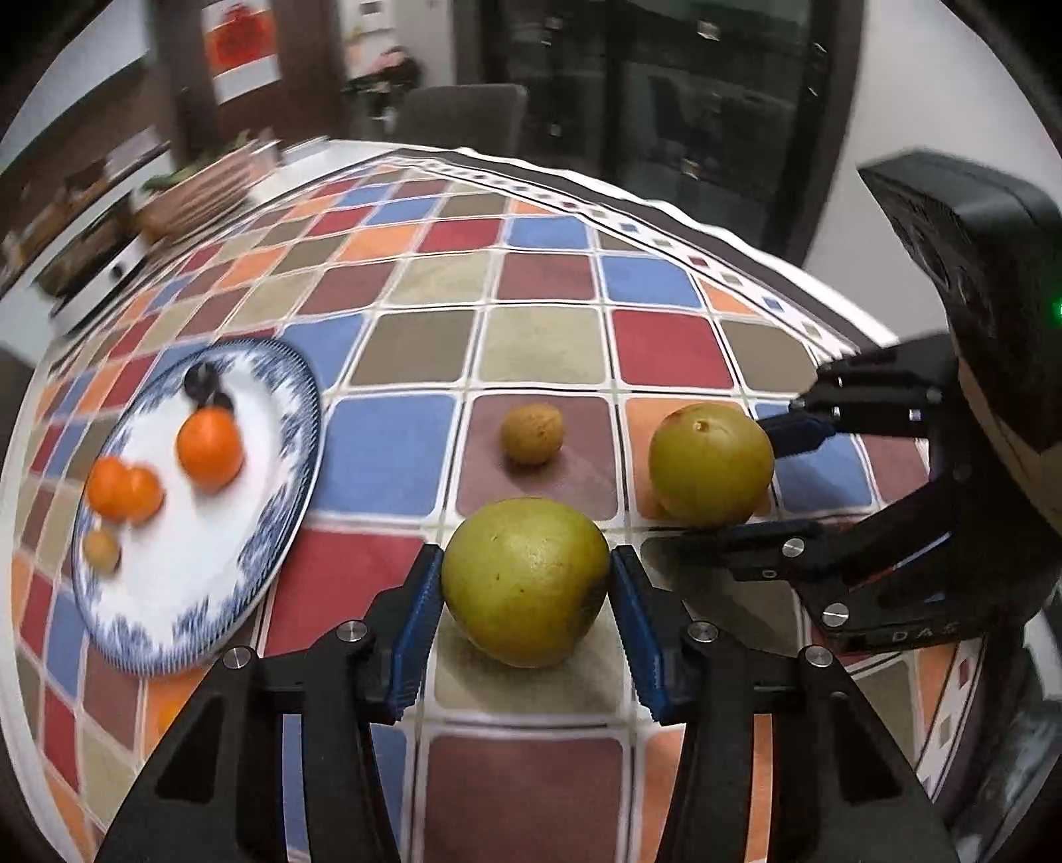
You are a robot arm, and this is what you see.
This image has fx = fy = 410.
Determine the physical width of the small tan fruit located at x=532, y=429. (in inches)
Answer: 1.0 in.
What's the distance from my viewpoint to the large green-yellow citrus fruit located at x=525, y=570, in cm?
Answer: 9.7 cm.
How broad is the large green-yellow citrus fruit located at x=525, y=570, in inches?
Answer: 1.8 in.
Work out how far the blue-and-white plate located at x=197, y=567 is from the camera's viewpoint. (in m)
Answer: 0.144 m.
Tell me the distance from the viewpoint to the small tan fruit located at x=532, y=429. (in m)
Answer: 0.161 m.
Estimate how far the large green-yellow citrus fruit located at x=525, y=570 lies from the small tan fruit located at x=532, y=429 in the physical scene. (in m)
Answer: 0.075 m.
